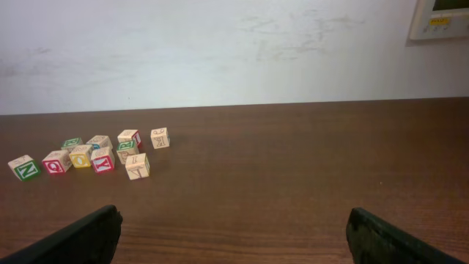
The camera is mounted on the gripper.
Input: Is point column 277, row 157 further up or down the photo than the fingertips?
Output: Up
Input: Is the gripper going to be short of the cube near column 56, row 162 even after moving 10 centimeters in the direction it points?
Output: Yep
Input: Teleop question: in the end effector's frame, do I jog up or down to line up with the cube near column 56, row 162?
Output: Down
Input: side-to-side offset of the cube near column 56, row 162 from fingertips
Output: 31.1 centimeters left
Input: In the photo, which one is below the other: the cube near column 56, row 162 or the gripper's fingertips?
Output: The gripper's fingertips
